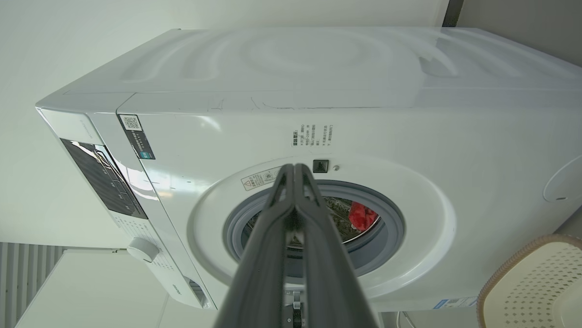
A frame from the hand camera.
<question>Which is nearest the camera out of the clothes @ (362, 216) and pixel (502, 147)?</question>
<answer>pixel (502, 147)</answer>
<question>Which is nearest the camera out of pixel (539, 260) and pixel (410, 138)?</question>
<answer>pixel (410, 138)</answer>
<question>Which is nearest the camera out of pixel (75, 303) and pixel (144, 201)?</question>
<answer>pixel (144, 201)</answer>
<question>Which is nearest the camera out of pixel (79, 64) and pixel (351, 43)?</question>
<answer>pixel (351, 43)</answer>
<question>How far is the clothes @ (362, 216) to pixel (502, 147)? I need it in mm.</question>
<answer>349</answer>
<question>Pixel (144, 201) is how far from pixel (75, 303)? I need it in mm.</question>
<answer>1284</answer>
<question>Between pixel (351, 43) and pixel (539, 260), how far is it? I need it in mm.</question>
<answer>521</answer>
